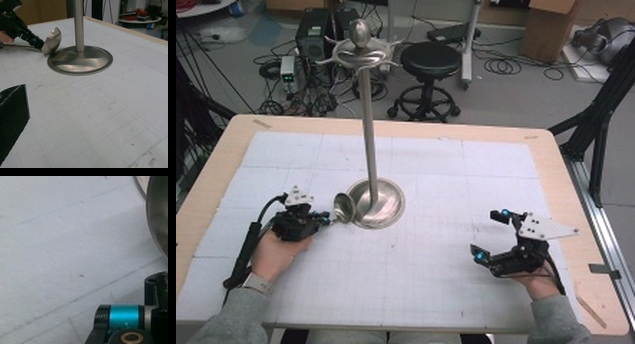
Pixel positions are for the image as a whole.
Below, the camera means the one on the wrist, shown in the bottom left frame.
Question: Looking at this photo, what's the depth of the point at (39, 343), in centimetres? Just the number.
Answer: 10.5

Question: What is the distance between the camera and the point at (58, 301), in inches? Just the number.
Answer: 4.5

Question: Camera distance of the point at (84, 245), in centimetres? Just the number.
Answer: 12.9

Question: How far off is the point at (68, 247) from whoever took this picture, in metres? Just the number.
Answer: 0.129

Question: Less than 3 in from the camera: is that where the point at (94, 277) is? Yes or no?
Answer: no

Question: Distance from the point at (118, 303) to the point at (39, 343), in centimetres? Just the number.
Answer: 3.4

